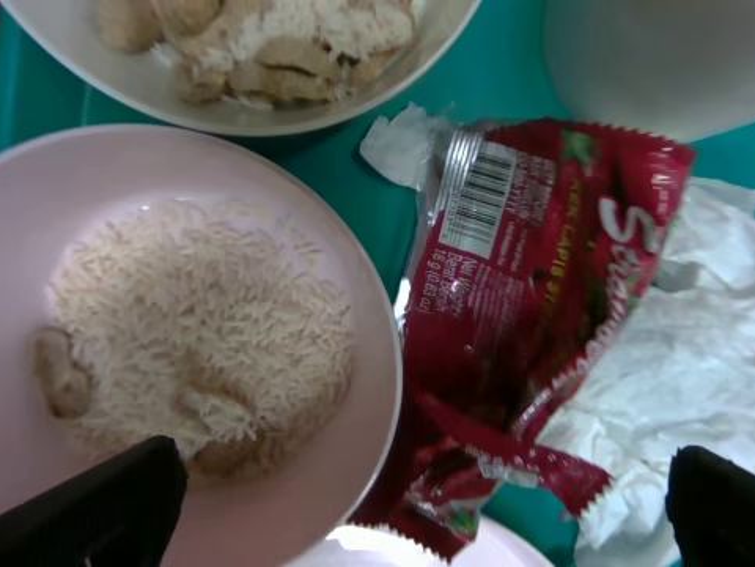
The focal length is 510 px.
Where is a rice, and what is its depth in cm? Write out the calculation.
Location: (200, 314)
Edge pixels: (68, 334), (351, 342)
Apparent size = sqrt((351 - 68)^2 + (342 - 334)^2) = 283 px
Actual size ≈ 8.5 cm
Distance = focal length * actual size / apparent size = 510 * 8.5 / 283 = 15.3 cm
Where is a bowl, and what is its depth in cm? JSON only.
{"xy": [36, 197], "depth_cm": 12.5}
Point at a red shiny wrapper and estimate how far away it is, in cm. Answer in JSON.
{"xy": [557, 194], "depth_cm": 13.4}
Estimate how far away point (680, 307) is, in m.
0.147
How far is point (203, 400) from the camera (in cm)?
15.2
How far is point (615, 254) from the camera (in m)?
0.120
